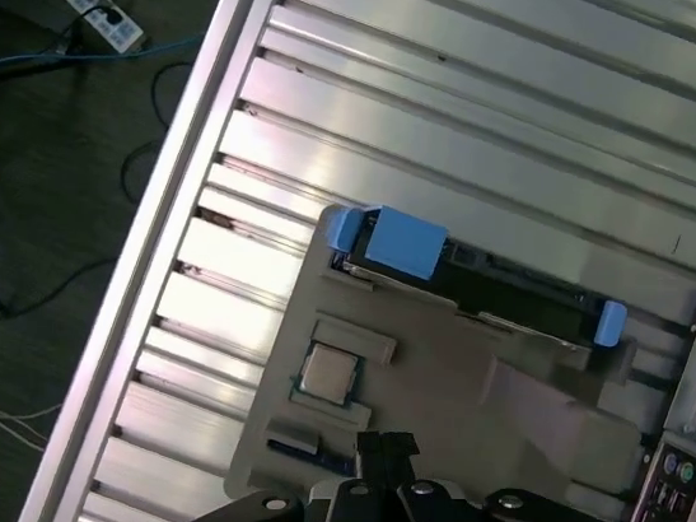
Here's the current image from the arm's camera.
Query: Does the blue bracket @ (397, 242) lie farther from the camera than the spot at pixel (169, 350)? Yes or no?
Result: No.
Query: How much distance lies between the spot at pixel (169, 50) and the blue bracket @ (397, 242), point to point, in centimeters?
Result: Roughly 121.9 centimetres.
Query: Can you tell if the spot at pixel (300, 308) is more than 20 centimetres away from the camera? Yes or no?
Result: Yes.
